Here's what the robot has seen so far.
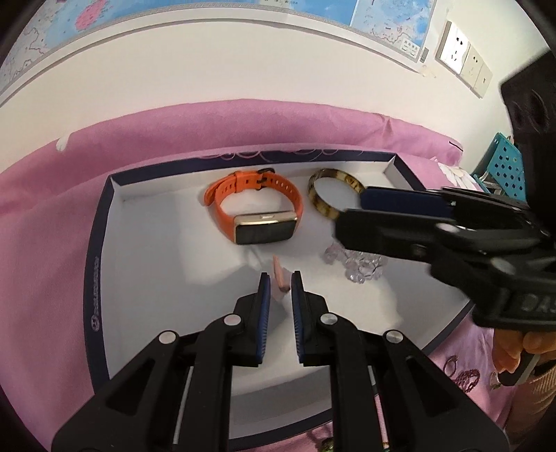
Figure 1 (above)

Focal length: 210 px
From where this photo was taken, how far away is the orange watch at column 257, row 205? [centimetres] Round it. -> approx. 17 centimetres
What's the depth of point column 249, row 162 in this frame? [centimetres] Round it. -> approx. 17 centimetres
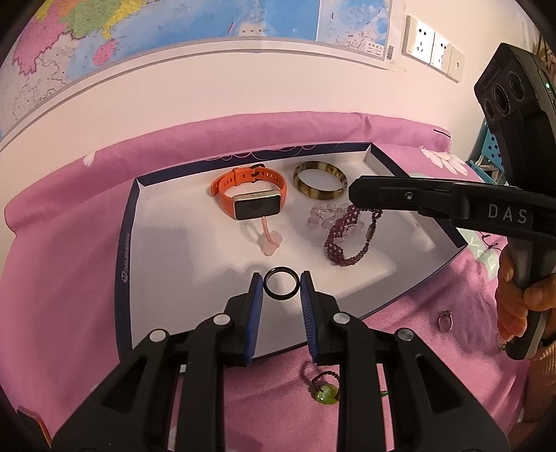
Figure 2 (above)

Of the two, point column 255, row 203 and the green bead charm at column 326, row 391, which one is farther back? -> point column 255, row 203
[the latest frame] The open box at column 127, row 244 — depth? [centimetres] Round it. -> approx. 14 centimetres
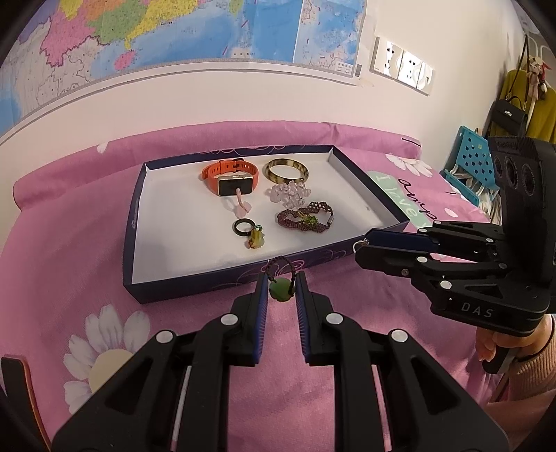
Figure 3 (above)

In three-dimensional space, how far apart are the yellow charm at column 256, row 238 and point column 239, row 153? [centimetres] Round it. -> approx. 15 centimetres
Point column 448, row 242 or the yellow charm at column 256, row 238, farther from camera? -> the yellow charm at column 256, row 238
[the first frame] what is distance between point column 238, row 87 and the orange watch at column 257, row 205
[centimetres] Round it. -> approx. 14 centimetres
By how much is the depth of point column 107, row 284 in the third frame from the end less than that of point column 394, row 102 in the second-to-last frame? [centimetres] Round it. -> 22 centimetres
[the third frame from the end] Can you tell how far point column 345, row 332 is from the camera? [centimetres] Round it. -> approx. 7 centimetres
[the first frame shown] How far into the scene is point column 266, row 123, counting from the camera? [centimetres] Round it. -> approx. 22 centimetres
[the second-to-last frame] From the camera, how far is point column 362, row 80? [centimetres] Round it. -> approx. 27 centimetres
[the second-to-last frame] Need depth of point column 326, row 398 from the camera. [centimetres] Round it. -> approx. 10 centimetres
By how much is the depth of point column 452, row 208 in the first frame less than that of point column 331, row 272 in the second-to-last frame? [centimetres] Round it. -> 7 centimetres
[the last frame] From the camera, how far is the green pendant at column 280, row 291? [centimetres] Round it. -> approx. 12 centimetres
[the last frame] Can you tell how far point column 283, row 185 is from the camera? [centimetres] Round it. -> approx. 27 centimetres
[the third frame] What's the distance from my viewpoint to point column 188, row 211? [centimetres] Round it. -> approx. 22 centimetres
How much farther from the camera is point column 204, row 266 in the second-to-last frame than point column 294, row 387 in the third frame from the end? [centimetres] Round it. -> 6 centimetres
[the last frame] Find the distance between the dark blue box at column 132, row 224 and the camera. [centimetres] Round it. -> approx. 17 centimetres
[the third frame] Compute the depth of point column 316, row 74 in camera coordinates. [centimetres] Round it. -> approx. 32 centimetres
